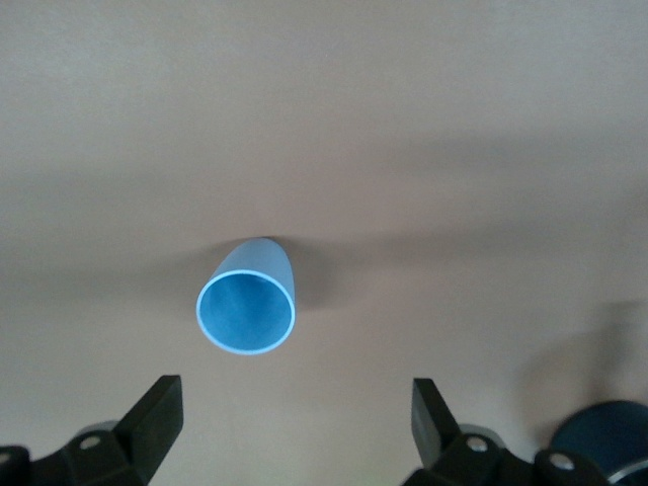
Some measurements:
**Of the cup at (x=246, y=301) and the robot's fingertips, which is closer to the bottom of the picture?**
The robot's fingertips.

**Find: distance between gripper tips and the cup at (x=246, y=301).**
22.9 centimetres.

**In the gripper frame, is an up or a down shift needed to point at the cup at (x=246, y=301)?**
Down.

